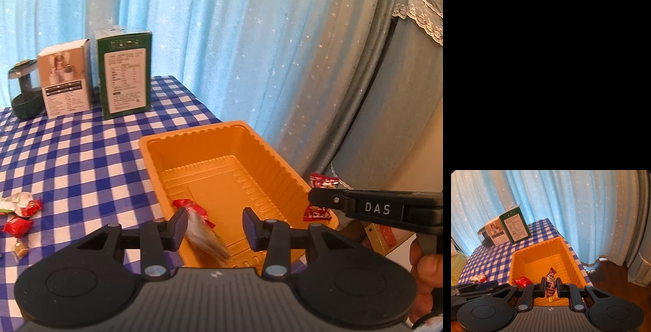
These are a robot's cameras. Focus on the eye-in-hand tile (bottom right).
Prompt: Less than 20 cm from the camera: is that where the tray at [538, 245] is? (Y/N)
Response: N

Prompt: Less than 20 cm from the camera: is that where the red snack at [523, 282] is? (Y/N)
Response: N

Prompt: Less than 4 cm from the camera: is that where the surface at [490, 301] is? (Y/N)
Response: N

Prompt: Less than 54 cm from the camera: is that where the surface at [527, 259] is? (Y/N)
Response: Y

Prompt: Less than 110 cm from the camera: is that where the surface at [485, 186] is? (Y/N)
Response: Y

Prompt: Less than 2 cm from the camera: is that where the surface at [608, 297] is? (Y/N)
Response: N

